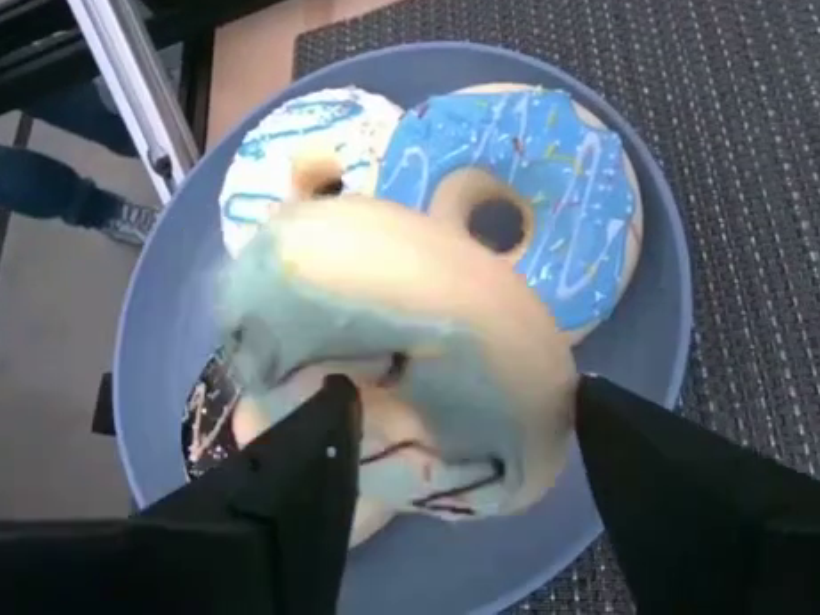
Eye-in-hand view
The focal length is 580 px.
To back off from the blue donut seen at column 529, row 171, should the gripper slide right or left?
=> left
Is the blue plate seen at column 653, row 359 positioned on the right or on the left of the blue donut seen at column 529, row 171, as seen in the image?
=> right
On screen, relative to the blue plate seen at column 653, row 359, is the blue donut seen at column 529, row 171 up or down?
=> up
